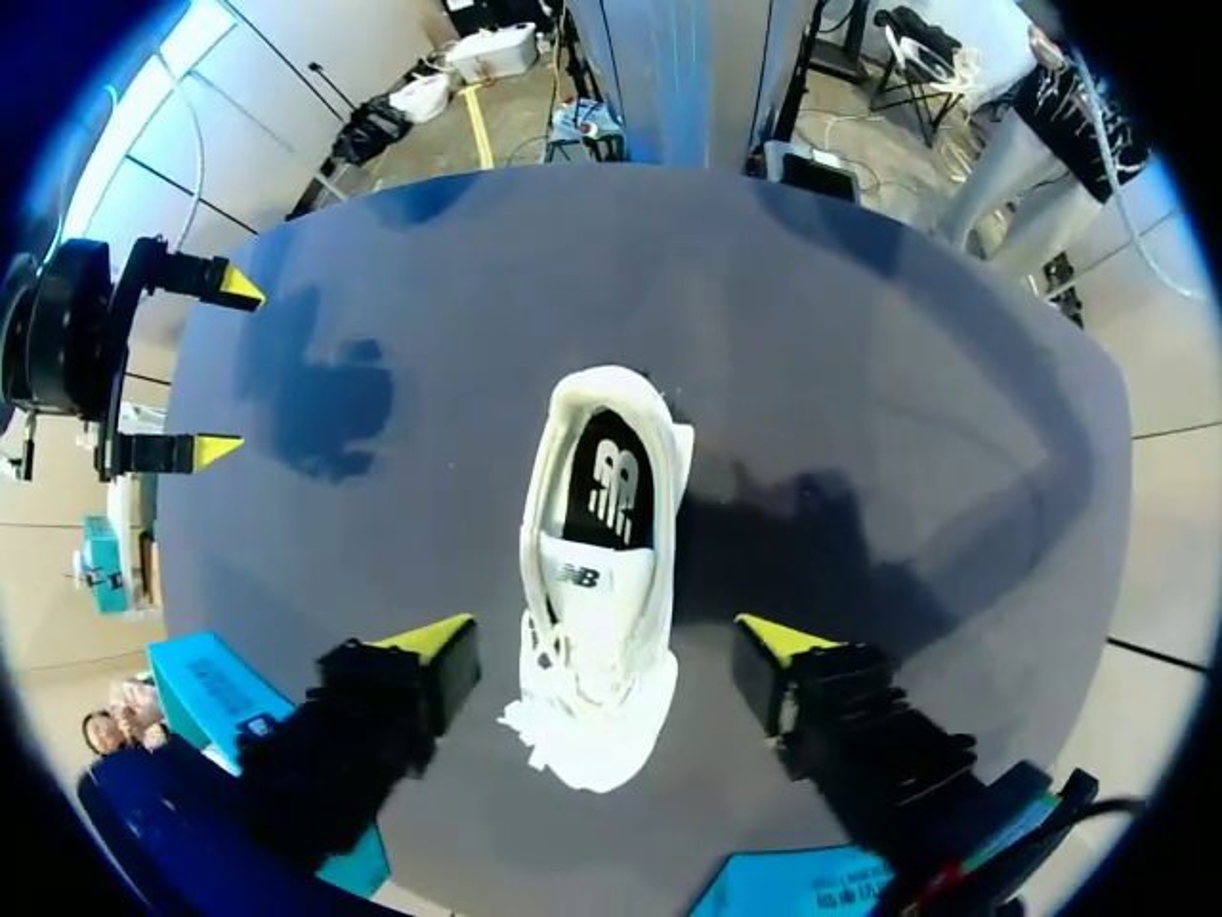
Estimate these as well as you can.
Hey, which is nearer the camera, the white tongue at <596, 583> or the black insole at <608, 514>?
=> white tongue
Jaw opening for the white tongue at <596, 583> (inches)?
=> 2.0
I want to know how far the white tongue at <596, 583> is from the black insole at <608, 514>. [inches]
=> 2.7
